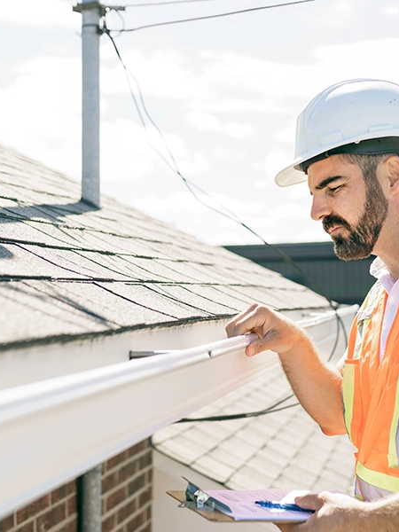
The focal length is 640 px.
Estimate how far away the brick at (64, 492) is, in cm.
357.0
